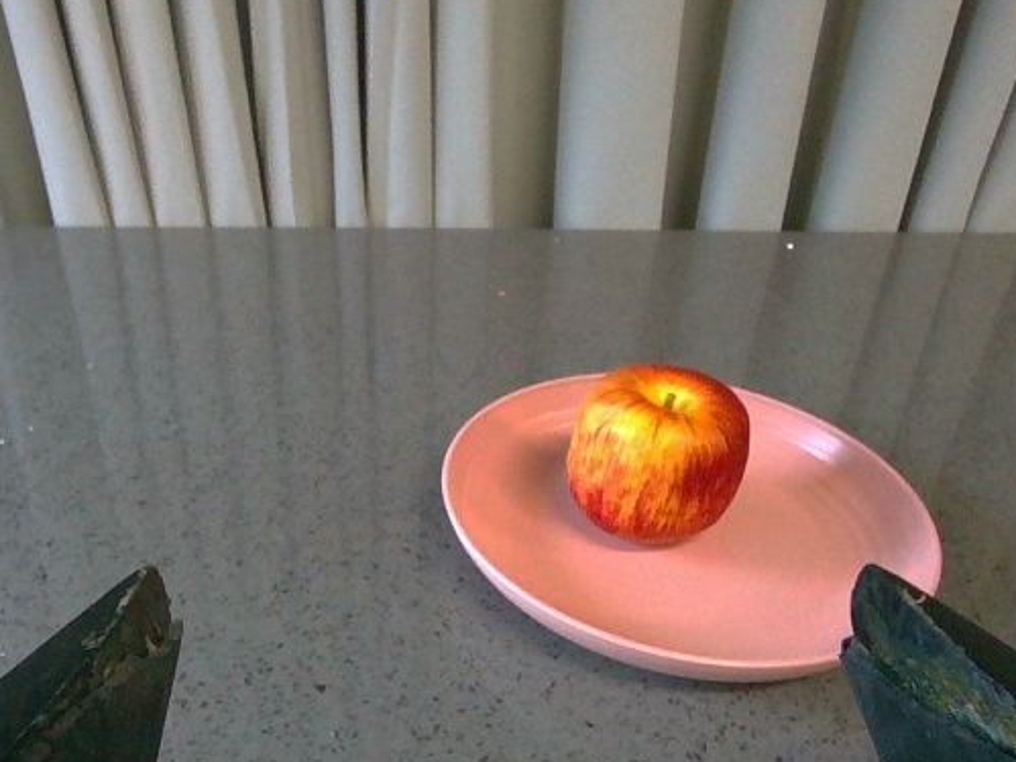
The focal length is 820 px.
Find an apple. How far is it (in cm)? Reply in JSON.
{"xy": [660, 434], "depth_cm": 30.2}
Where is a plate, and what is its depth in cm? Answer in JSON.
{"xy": [742, 600], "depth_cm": 31.2}
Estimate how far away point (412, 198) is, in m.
0.705
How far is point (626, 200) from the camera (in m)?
0.710
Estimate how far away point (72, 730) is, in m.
0.074
